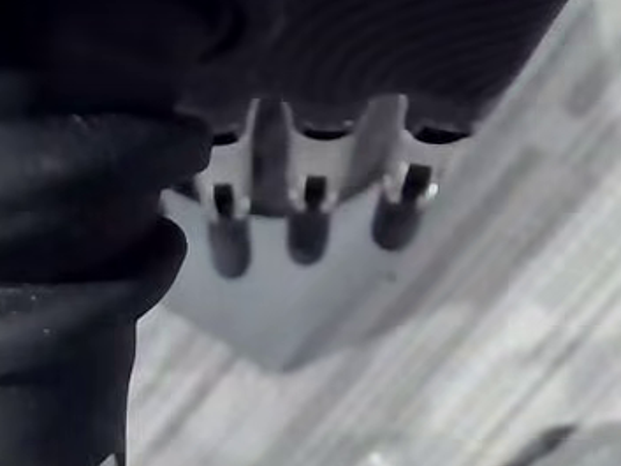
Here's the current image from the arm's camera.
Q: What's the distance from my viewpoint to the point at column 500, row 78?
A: Its depth is about 4.2 in.
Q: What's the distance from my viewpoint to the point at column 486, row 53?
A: Its depth is about 3.3 in.
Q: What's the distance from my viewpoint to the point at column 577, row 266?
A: Its depth is about 22.4 in.
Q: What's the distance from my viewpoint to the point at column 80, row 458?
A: Its depth is about 3.0 in.
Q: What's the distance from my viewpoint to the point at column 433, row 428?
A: Its depth is about 21.4 in.
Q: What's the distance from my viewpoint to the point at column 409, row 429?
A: Its depth is about 21.5 in.
